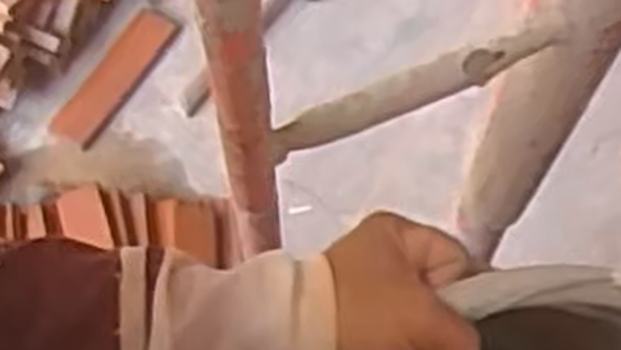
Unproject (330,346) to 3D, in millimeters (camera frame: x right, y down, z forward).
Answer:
(8, 73, 501)

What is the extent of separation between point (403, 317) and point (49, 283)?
0.507ft

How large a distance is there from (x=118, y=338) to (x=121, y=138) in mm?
1200

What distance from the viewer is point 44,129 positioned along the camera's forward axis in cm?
169.5

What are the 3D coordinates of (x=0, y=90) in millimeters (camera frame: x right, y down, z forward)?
(-422, -115, 1601)

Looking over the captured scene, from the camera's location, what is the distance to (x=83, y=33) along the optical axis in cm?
167.7

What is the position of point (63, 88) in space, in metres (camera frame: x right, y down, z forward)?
(-0.354, -0.123, 1.681)

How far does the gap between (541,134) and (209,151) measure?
1092 mm

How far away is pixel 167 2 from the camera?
1735 millimetres

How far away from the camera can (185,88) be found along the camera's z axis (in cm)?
168.2

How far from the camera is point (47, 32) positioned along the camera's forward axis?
1628 millimetres

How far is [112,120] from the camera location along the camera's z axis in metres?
1.68

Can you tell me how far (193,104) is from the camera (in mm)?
1664

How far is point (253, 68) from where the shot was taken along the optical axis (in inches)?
20.14

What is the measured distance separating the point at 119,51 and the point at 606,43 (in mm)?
1255

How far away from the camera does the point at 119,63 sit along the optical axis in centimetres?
170.6
